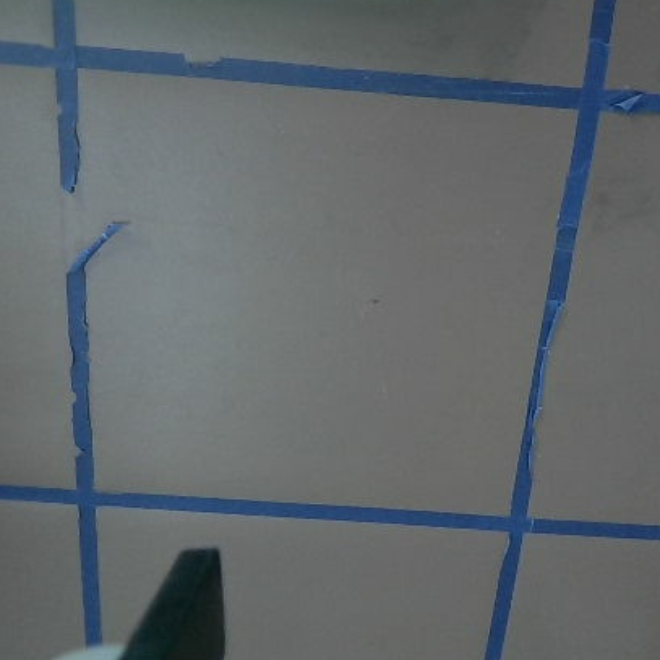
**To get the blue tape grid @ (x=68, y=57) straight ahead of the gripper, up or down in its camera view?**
up

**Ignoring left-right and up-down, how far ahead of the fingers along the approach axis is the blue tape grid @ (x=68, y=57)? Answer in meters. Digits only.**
0.20

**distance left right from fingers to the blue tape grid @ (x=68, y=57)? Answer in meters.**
0.16 to the left

